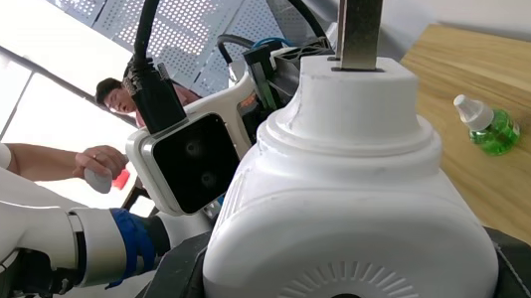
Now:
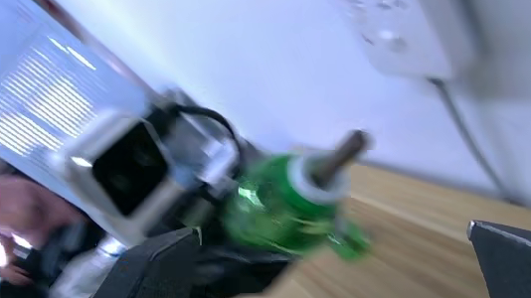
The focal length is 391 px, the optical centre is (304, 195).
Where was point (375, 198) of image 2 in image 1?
[530, 80]
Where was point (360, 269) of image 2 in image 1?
[507, 165]
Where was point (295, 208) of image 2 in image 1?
moved
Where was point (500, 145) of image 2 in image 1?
out of view
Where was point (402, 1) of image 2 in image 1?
out of view
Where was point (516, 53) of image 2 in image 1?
out of view
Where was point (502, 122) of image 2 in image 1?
out of view
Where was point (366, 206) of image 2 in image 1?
[517, 90]
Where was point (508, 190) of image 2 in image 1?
out of view
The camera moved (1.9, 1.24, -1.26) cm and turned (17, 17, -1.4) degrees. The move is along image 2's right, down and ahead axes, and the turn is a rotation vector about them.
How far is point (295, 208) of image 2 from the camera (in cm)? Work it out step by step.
In image 1: it moved, so can't triangulate
Depth by eye ≈ 15.3 cm
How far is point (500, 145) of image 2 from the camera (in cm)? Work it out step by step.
In image 1: out of view, so can't triangulate
Depth by eye ≈ 32.6 cm
